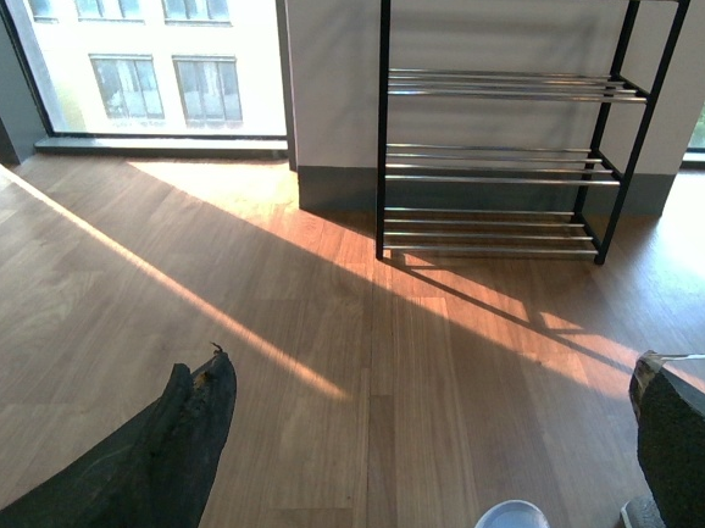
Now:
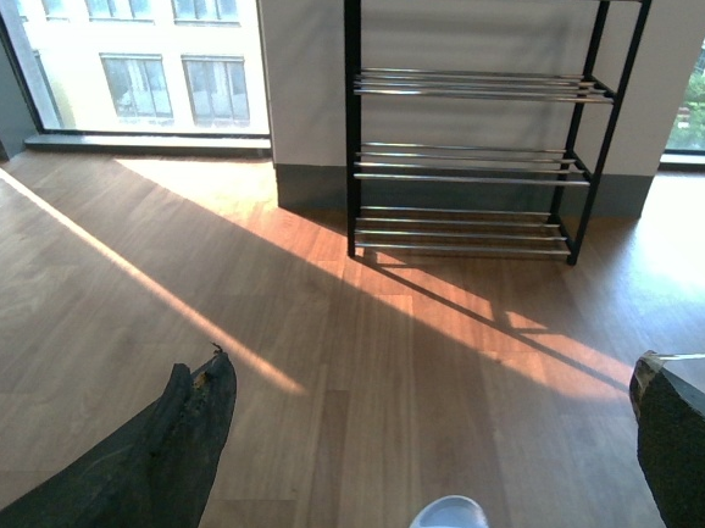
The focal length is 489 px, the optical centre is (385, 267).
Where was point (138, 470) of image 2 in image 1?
on the gripper
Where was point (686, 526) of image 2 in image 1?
on the gripper
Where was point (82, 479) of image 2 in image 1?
on the gripper
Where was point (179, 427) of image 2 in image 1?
on the gripper
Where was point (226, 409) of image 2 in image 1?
on the gripper
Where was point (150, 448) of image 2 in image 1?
on the gripper
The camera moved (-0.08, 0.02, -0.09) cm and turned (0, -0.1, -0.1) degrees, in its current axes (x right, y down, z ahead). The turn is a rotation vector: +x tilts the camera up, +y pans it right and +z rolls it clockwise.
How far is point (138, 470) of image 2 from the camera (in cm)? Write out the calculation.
In image 1: it moves with the camera, so can't triangulate
Depth by eye ≈ 6.8 cm
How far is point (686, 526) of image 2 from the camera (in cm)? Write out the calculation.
In image 1: it moves with the camera, so can't triangulate
Depth by eye ≈ 8.0 cm
